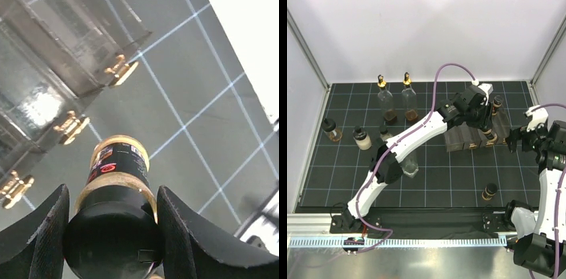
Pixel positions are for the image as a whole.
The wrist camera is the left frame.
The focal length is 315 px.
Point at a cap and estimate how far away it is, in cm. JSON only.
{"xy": [112, 234], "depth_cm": 11.6}
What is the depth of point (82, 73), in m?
0.29
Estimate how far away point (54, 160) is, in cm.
33.7
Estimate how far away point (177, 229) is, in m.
0.10
